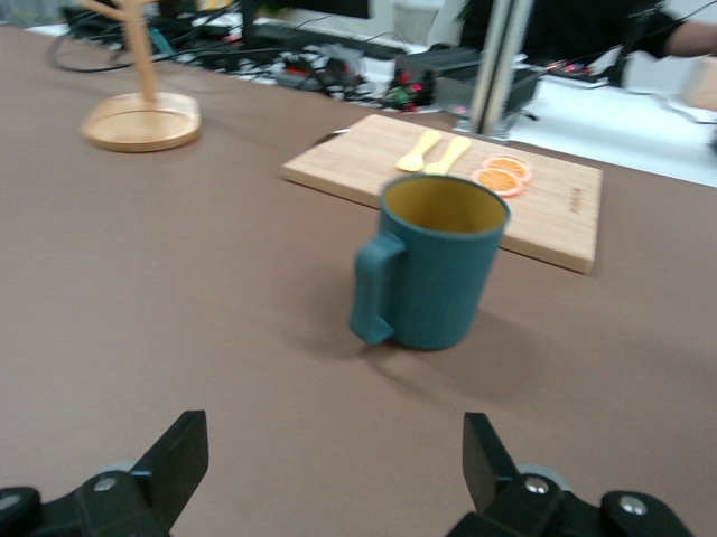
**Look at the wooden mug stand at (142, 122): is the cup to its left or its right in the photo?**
right

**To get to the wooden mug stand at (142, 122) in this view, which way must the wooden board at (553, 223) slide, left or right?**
left

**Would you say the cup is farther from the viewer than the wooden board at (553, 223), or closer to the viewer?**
closer

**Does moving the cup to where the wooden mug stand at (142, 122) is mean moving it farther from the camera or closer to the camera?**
farther

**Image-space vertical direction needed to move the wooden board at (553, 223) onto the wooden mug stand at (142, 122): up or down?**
up

